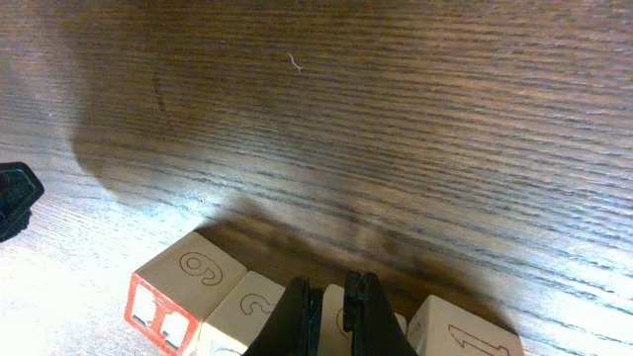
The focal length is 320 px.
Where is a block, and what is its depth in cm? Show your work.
Pixel: (181, 285)
Edge pixels: (143, 265), (210, 313)
Apparent size = √((210 − 143)² + (313 − 265)²) = 82 px
Real size ≈ 3.1 cm
Depth = focal length × real size ÷ apparent size = 320 × 3.1 ÷ 82 = 12.1 cm
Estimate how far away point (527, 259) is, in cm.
9.0
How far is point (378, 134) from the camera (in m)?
0.093
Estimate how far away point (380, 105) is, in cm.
9.0
